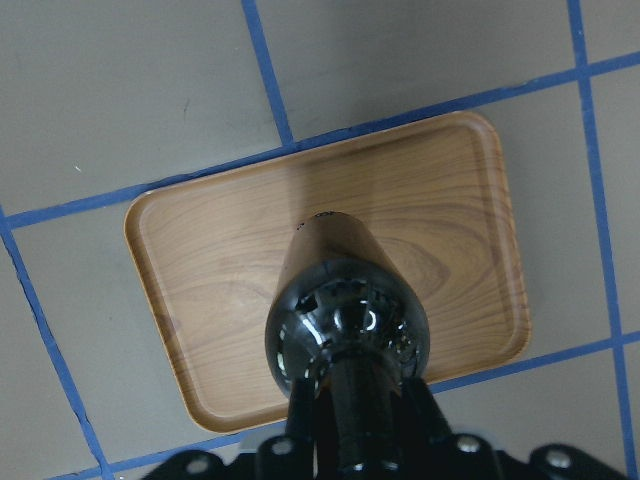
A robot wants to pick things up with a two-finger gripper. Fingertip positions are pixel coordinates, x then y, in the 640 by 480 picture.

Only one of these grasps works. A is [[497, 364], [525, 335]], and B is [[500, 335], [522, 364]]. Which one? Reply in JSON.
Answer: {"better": "B", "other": "too_narrow"}

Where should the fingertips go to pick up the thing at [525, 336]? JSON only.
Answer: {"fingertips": [[498, 342], [518, 364]]}

